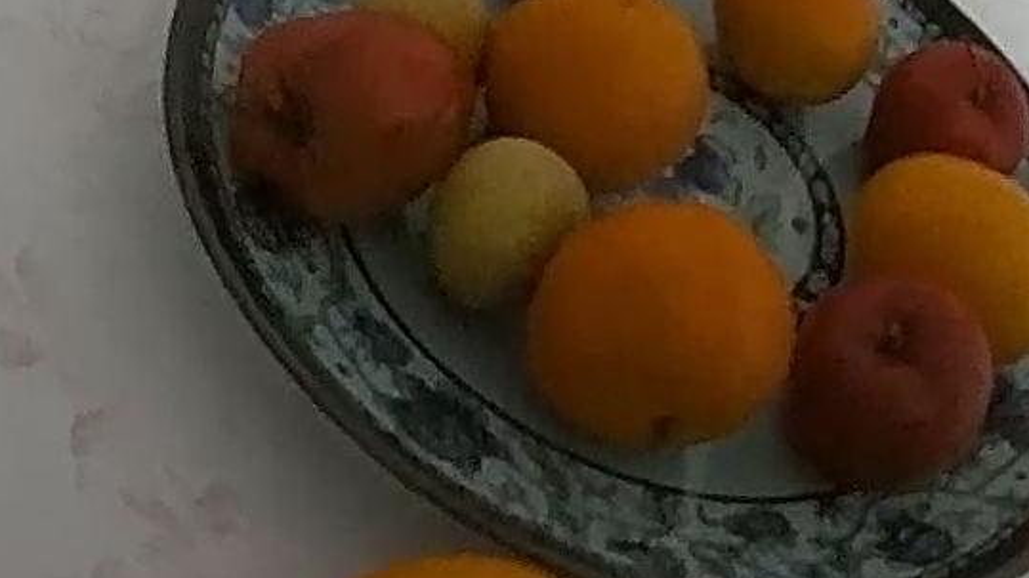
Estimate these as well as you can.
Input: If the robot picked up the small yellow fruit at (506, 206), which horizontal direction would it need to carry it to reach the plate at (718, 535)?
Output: Right
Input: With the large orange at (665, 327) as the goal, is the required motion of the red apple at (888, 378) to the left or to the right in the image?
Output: Left
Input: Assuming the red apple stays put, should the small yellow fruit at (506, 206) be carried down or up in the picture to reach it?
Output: Down
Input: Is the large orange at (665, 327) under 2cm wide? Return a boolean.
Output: False
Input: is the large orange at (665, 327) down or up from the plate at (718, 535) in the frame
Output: Up
